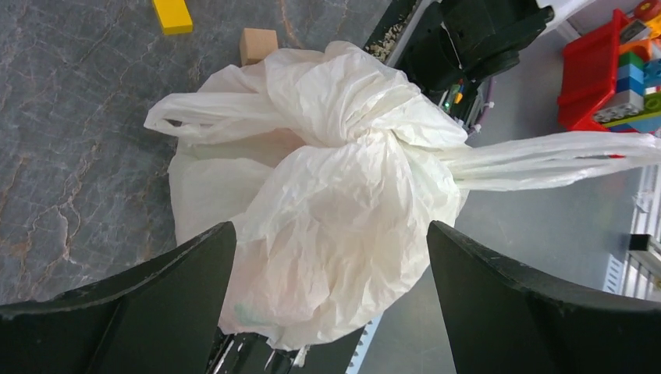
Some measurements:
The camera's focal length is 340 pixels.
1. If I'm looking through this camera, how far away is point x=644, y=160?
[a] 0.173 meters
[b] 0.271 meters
a
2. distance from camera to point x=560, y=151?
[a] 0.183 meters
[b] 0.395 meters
a
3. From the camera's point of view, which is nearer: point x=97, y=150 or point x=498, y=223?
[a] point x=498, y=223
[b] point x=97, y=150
b
